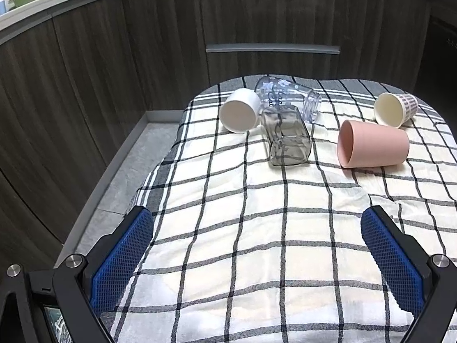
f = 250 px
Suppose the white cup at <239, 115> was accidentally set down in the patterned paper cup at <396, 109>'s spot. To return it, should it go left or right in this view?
left
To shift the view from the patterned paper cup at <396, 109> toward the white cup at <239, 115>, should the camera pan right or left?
left
